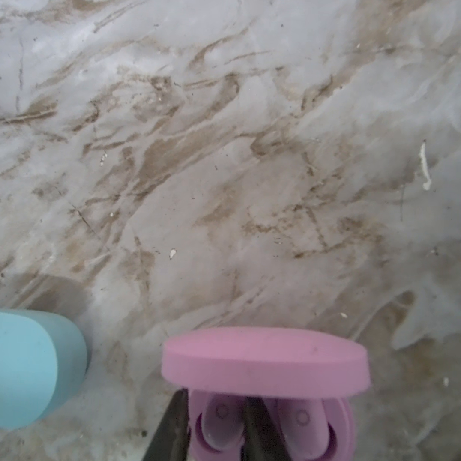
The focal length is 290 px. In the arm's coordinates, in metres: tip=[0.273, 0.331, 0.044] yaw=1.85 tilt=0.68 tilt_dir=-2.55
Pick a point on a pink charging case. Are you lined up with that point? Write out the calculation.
Pink charging case: pixel (265, 358)
Going straight down, the gripper lands at: (214, 402)
Gap right in the image ≈ 0.019 m
Gap up in the image ≈ 0.019 m
Image right, in the arm's axes = (cos(yaw), sin(yaw)) = (cos(1.85), sin(1.85)) = (-0.276, 0.961)
Image up, in the arm's axes = (-sin(yaw), cos(yaw)) = (-0.961, -0.276)
Move = gap right · image right + gap up · image up = 0.019 · (-0.276, 0.961) + 0.019 · (-0.961, -0.276) = (-0.024, 0.013) m
Goal = tip + move = (0.273, 0.331) + (-0.024, 0.013) = (0.249, 0.344) m
Distance to move = √((-0.024)² + 0.013²) = 0.027 m
Lined up (within 0.02 m)? 0.027 ≥ 0.02, so no
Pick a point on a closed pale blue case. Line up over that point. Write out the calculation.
Closed pale blue case: pixel (2, 369)
Going straight down, the gripper lands at: (214, 402)
Gap right in the image ≈ -0.084 m
Gap up in the image ≈ 0.006 m
Image right, in the arm's axes = (cos(yaw), sin(yaw)) = (cos(1.85), sin(1.85)) = (-0.276, 0.961)
Image up, in the arm's axes = (-sin(yaw), cos(yaw)) = (-0.961, -0.276)
Move = gap right · image right + gap up · image up = -0.084 · (-0.276, 0.961) + 0.006 · (-0.961, -0.276) = (0.017, -0.082) m
Goal = tip + move = (0.273, 0.331) + (0.017, -0.082) = (0.290, 0.249) m
Distance to move = √(0.017² + (-0.082)²) = 0.084 m
Lined up before moving (within 0.02 m)? 0.084 ≥ 0.02, so no
